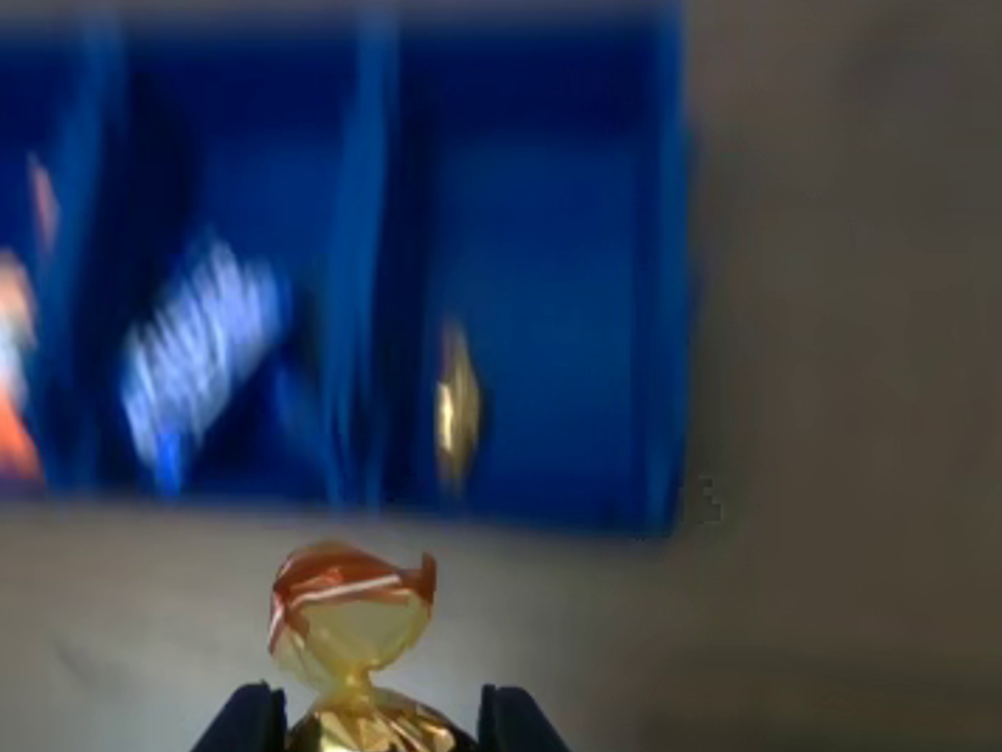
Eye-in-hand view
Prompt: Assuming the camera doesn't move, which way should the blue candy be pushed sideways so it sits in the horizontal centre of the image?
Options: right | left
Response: right

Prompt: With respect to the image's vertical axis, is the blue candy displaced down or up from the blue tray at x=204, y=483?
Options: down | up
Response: up

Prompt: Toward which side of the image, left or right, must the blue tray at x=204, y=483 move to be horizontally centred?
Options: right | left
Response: right

